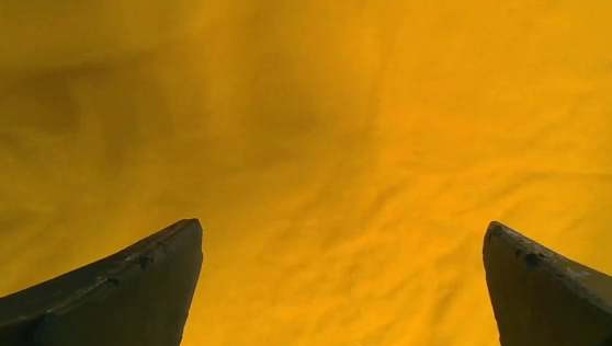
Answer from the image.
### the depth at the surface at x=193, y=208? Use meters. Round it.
Close to 0.17 meters.

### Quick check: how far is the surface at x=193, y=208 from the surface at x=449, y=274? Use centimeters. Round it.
Roughly 13 centimeters.

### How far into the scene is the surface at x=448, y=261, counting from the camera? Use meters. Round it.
The surface at x=448, y=261 sits about 0.22 meters away.

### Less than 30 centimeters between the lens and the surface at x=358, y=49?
Yes.

